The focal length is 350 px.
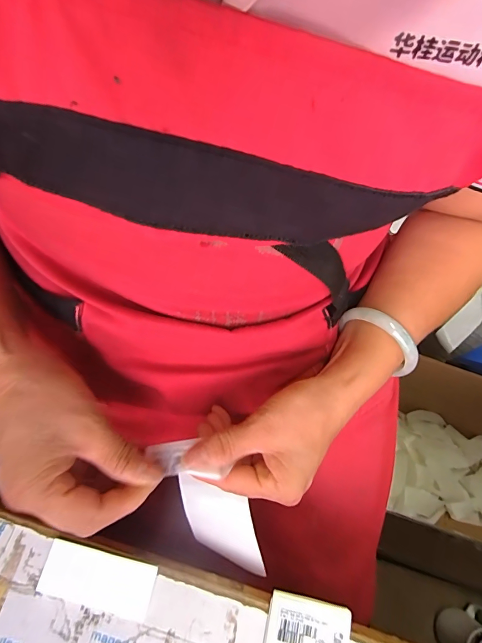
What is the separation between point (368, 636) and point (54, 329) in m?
0.322

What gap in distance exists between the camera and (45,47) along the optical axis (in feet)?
0.418

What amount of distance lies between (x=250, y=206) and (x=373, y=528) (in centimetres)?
31.7

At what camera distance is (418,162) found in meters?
0.174

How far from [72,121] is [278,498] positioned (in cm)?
24.1

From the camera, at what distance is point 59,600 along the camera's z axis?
0.783 feet

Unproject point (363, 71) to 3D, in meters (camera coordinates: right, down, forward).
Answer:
(0.049, -0.100, 0.140)

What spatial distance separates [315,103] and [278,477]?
21.5 cm

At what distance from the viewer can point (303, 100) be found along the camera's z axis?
14.7 cm

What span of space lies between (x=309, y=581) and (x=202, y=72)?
36.4 centimetres

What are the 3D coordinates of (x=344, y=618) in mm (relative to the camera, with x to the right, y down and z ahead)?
(69, 198, 233)

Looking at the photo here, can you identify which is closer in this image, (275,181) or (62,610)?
(275,181)

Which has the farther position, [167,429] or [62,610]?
[167,429]

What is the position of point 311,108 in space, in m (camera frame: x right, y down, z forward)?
(0.030, -0.091, 0.149)

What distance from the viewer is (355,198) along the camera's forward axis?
0.606ft

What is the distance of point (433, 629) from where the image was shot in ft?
2.274

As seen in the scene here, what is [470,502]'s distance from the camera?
3.004 feet

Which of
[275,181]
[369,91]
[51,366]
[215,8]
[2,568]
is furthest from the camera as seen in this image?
[2,568]

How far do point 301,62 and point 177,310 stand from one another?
0.515 ft

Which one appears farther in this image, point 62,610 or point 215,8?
point 62,610

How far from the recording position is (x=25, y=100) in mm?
137

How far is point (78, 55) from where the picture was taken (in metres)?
0.130

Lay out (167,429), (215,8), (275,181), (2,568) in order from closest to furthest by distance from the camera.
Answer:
(215,8) → (275,181) → (2,568) → (167,429)
